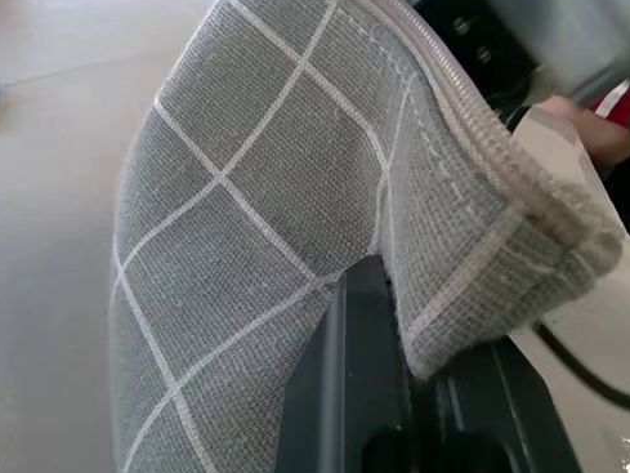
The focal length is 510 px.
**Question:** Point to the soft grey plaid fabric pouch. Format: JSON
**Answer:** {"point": [307, 206]}

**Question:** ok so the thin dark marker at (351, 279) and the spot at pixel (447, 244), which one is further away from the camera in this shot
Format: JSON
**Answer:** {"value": null}

